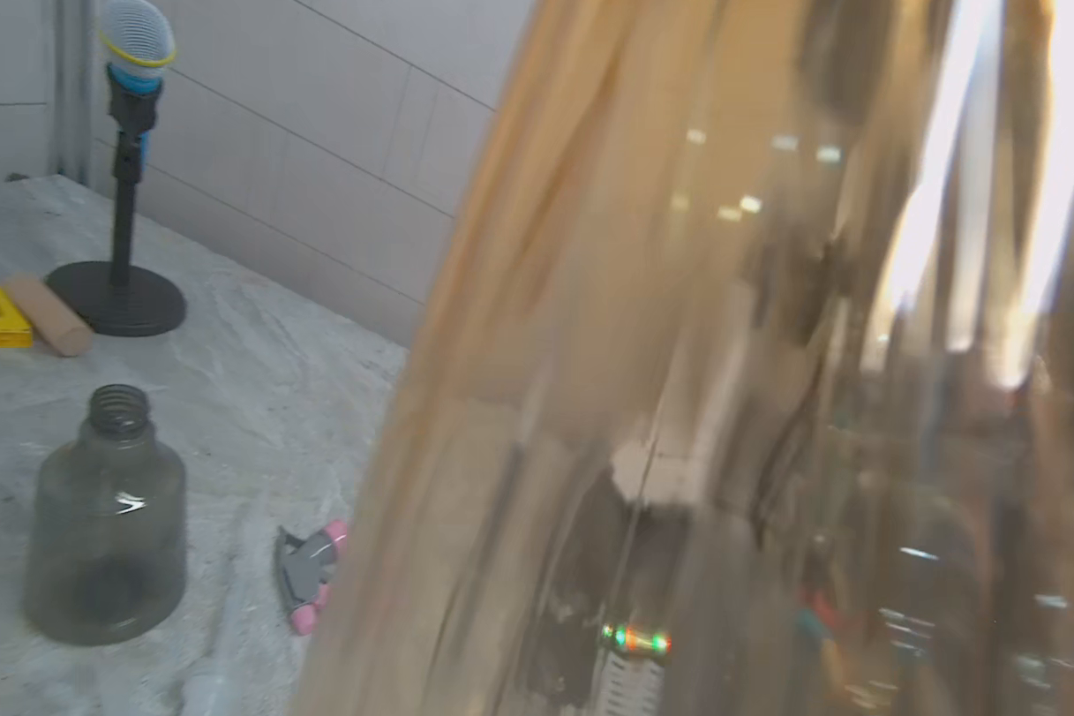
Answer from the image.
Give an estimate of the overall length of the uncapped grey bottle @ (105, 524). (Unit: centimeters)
15.5cm
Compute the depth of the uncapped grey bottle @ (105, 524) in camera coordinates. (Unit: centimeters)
35.4cm
